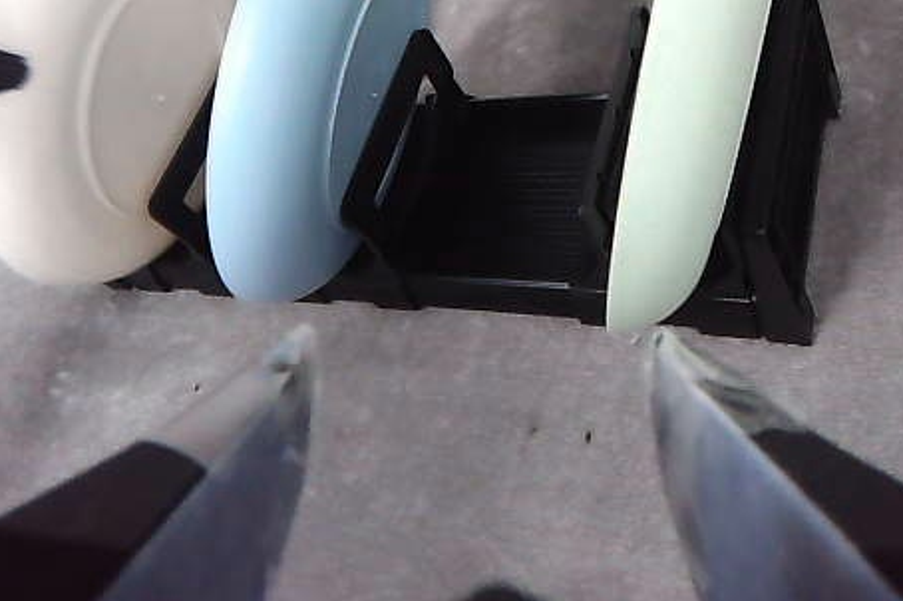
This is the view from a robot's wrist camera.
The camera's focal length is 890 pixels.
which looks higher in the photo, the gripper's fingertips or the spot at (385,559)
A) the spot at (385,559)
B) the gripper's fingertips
B
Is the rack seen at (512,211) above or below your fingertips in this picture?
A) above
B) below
A
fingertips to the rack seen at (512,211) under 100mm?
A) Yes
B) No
B
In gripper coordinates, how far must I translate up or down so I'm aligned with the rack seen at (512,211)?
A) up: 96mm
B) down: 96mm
B
